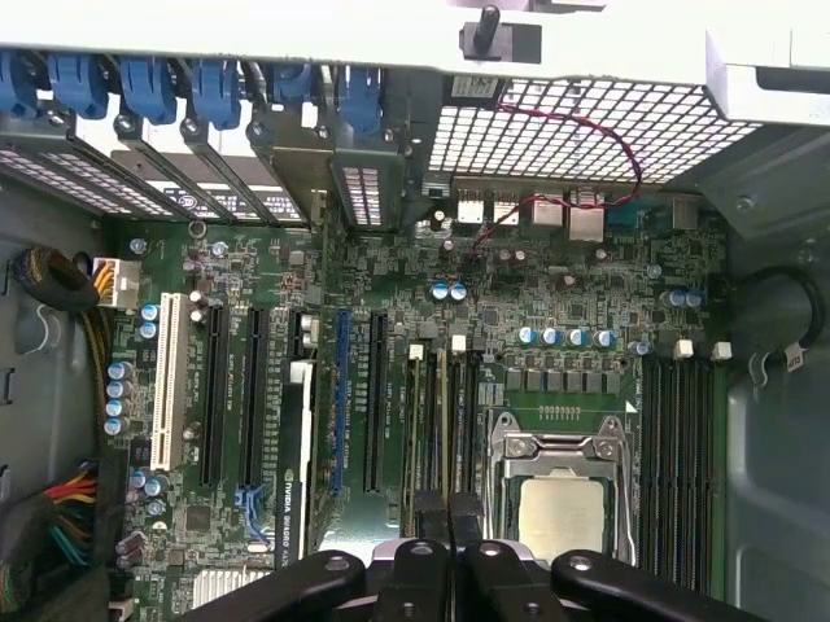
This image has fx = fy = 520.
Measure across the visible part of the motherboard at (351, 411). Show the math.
Actual size ≈ 31.4 cm
Edge pixels: (113, 422), (724, 394)
Size in pixels = sqrt((724 - 113)^2 + (422 - 394)^2) = 612 px
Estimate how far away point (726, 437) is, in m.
0.273
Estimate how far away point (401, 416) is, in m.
0.264
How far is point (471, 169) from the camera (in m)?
0.230
